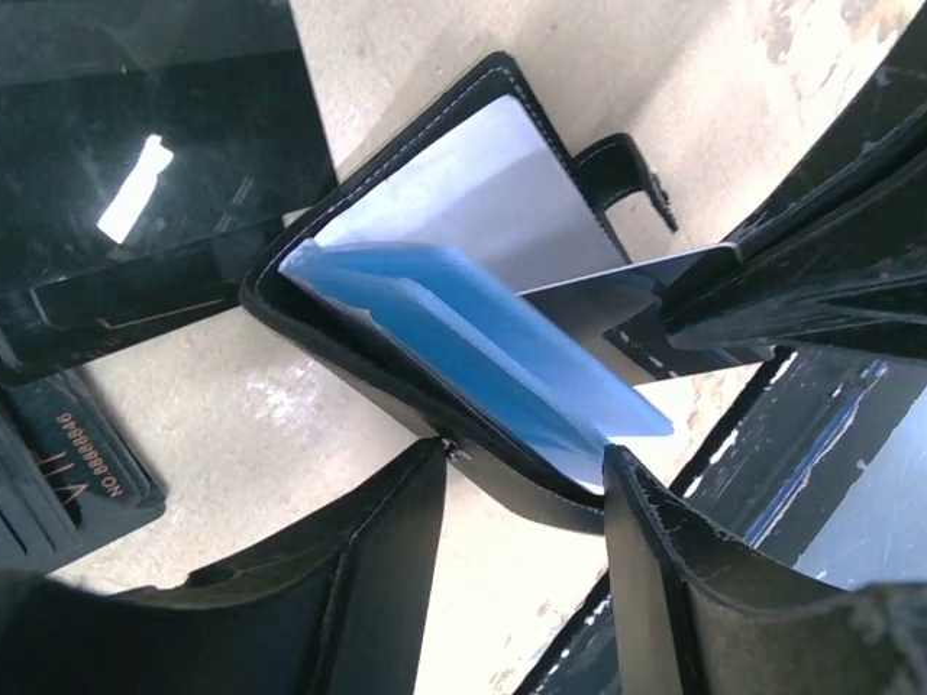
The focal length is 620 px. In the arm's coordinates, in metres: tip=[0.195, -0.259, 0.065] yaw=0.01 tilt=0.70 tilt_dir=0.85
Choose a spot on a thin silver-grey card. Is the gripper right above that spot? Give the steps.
Thin silver-grey card: at (604, 298)
Where the gripper would land: (522, 454)
Error right in the picture ≈ 0.026 m
Error up in the picture ≈ 0.034 m
Picture right, in the arm's axes = (cos(yaw), sin(yaw)) = (cos(0.01), sin(0.01)) = (1.000, 0.010)
Picture up, in the arm's axes = (-sin(yaw), cos(yaw)) = (-0.010, 1.000)
Move = error right × picture right + error up × picture up = 0.026 × (1.000, 0.010) + 0.034 × (-0.010, 1.000) = (0.026, 0.034) m
New position = tip + move = (0.195, -0.259) + (0.026, 0.034) = (0.221, -0.225) m
Length of the move = √(0.026² + 0.034²) = 0.043 m
Lined up (within 0.02 m)? 0.043 ≥ 0.02, so no
